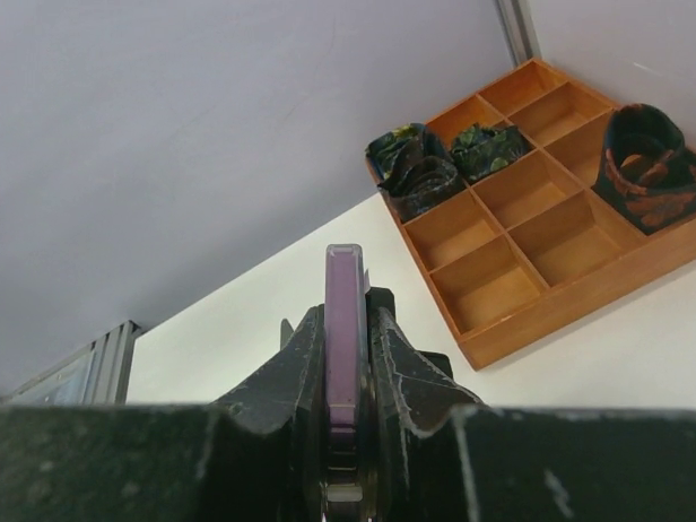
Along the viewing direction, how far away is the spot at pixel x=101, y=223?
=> 69.1 cm
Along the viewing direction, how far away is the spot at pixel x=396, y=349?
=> 10.5 cm
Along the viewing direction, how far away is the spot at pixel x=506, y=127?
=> 56.9 cm
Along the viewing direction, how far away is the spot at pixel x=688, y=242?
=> 38.5 cm
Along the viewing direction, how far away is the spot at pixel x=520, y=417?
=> 3.3 cm
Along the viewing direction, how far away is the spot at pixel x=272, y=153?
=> 68.2 cm
